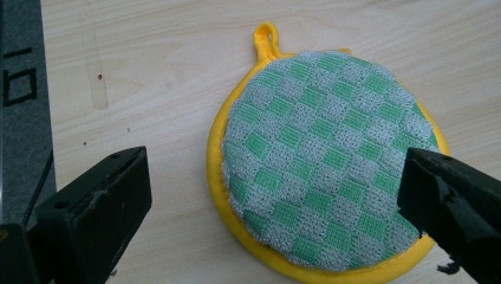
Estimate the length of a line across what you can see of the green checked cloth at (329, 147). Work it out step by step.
Physical span ≈ 11.0 cm
Edges: (302, 264), (351, 57)
Span in the image = √((351 − 302)² + (264 − 57)²) = 213 px
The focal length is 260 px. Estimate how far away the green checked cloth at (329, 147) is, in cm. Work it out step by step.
Distance = focal length × physical span ÷ span in the image = 260 × 11.0 ÷ 213 = 13.4 cm
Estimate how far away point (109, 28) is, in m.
0.176
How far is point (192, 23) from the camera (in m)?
0.175
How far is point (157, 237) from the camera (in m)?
0.140
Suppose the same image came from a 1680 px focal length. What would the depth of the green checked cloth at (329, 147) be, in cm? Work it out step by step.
Distance = focal length × physical span ÷ span in the image = 1680 × 11.0 ÷ 213 = 86.8 cm
